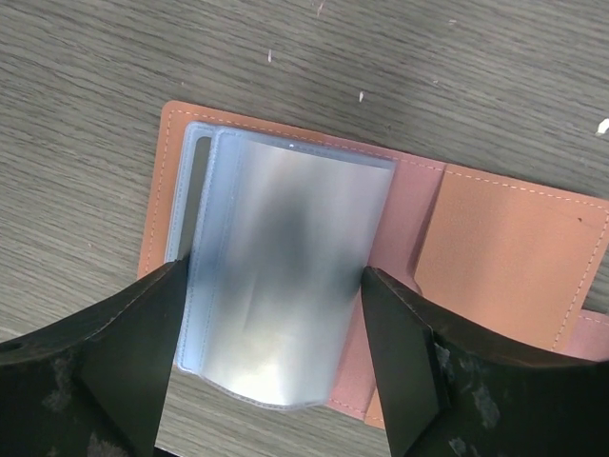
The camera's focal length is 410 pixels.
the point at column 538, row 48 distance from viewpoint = 5 in
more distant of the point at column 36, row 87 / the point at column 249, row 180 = The point at column 36, row 87
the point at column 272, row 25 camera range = 6 in
